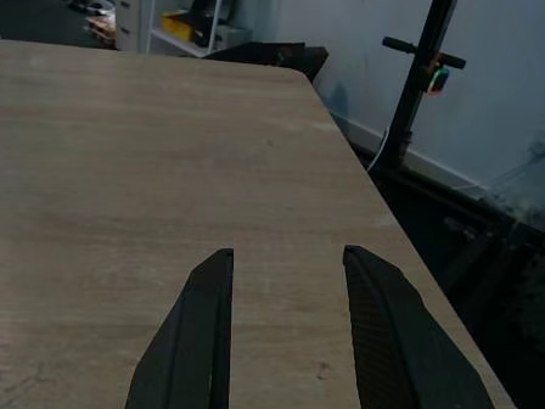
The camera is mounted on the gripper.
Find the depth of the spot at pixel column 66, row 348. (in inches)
Approximately 9.5 inches
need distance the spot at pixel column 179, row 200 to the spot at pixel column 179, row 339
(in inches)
Approximately 12.3 inches
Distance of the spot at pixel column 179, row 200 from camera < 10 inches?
No
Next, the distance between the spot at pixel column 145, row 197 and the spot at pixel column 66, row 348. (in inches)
Approximately 6.1 inches
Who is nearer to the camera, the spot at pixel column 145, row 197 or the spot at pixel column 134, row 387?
The spot at pixel column 134, row 387
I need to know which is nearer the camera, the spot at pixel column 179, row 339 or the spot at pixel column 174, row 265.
The spot at pixel column 179, row 339
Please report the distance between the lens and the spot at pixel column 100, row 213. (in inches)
Approximately 13.8 inches
